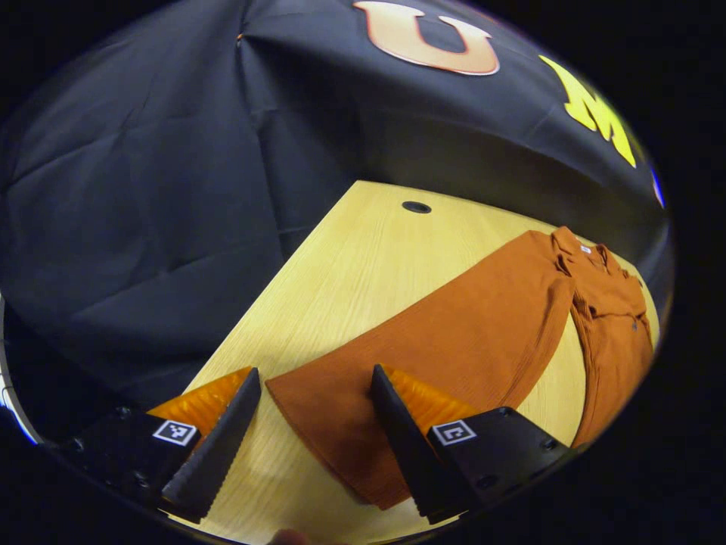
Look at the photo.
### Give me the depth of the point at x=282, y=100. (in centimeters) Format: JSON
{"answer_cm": 36.8}

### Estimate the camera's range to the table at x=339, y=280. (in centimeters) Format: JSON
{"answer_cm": 23.0}

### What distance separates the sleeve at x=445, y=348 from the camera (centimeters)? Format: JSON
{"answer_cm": 17.5}

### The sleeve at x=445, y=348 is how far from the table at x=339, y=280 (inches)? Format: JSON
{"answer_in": 4.7}

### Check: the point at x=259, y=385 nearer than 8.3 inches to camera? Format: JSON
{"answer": true}

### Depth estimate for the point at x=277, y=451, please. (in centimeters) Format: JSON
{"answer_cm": 9.6}

